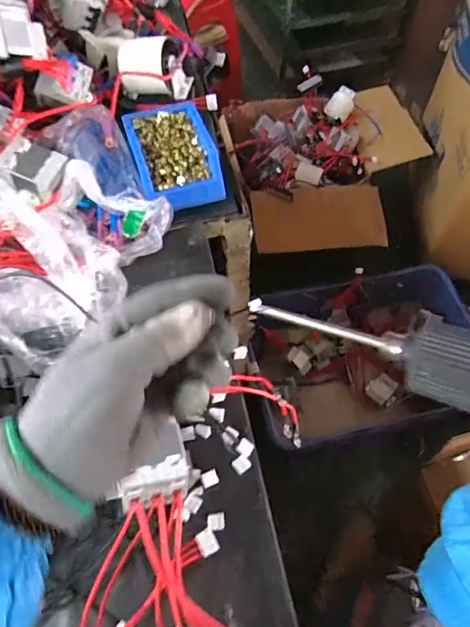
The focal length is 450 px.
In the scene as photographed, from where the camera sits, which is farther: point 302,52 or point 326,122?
point 302,52

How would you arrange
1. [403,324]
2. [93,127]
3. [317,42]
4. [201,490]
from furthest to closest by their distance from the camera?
[317,42], [403,324], [93,127], [201,490]

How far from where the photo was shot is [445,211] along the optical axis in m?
1.323

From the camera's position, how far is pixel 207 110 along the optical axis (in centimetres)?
71.7

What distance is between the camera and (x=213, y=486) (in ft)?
1.448

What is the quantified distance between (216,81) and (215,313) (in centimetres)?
174.2

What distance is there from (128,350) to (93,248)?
35.8 cm

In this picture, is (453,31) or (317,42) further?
(317,42)

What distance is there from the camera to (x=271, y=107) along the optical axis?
155.3 centimetres

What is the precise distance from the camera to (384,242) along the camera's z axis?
4.269 ft

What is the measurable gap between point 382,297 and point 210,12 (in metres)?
1.186

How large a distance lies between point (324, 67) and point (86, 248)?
1.946 m

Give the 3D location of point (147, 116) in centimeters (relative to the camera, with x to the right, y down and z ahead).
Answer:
(-12.4, -27.9, 64.3)

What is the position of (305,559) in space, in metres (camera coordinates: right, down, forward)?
(0.173, 0.604, 1.113)

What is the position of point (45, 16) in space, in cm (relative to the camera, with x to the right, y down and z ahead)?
(-30.8, -48.3, 73.7)

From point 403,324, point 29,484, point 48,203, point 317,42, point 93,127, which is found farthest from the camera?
point 317,42

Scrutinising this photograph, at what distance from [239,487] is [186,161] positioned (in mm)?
425

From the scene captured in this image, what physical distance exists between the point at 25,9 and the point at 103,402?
0.599m

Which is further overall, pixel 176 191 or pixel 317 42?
pixel 317 42

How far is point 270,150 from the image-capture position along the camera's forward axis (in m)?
1.490

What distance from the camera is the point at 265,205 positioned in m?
1.301

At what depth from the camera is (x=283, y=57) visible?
6.404 feet

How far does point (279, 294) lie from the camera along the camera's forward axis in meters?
1.352
